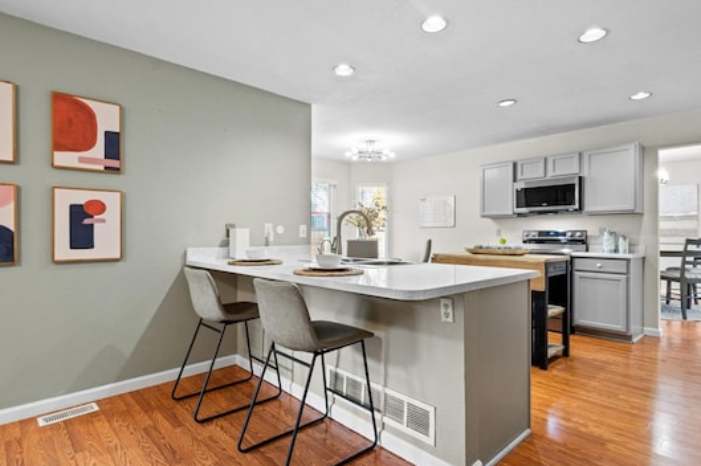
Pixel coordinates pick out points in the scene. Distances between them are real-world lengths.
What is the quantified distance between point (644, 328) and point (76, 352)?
17.6 ft

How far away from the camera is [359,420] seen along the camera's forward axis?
7.36 ft

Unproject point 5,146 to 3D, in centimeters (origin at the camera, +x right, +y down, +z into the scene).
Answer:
(-201, -51, 237)

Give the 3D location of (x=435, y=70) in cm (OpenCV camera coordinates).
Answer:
(67, -128, 321)

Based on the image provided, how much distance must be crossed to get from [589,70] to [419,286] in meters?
2.71

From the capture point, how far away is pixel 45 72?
8.33 feet

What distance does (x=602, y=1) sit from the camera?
224 centimetres

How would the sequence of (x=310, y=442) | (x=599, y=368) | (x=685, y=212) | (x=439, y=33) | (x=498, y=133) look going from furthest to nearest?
(x=685, y=212) → (x=498, y=133) → (x=599, y=368) → (x=439, y=33) → (x=310, y=442)

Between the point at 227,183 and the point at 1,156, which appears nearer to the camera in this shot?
the point at 1,156

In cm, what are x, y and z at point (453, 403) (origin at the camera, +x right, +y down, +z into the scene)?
(46, 76, 180)

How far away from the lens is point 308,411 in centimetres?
252

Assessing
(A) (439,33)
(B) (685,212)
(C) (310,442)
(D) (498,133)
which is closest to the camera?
(C) (310,442)

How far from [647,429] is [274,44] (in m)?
3.30

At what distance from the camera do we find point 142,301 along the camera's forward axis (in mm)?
2930

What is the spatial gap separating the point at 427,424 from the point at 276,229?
7.61 ft

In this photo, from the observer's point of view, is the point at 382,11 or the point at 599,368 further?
the point at 599,368

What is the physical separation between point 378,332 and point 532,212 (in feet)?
12.4

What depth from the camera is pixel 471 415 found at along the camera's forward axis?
179 cm

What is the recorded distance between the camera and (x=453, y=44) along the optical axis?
9.02 feet

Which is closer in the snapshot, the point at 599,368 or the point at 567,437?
the point at 567,437

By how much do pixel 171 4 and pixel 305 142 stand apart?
182 cm

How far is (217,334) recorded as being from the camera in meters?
3.34

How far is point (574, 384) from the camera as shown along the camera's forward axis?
300cm
